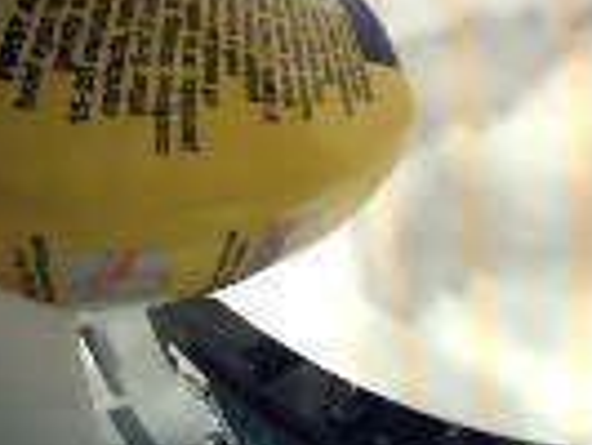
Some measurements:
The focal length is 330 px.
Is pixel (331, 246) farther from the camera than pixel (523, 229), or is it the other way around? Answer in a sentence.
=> In terms of distance to the camera, between pixel (331, 246) and pixel (523, 229) the larger belongs to pixel (331, 246).
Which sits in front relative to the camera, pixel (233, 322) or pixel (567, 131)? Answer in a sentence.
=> Comparing pixel (233, 322) with pixel (567, 131), the nearer to the camera is pixel (567, 131).
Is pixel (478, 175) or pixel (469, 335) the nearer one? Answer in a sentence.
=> Comparing how far pixel (478, 175) and pixel (469, 335) are from the camera, the nearer is pixel (478, 175).
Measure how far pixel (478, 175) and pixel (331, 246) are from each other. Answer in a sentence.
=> The vector from pixel (478, 175) to pixel (331, 246) has a length of 144 millimetres.
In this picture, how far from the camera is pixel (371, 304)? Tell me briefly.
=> The distance between the lens and pixel (371, 304) is 277 millimetres.
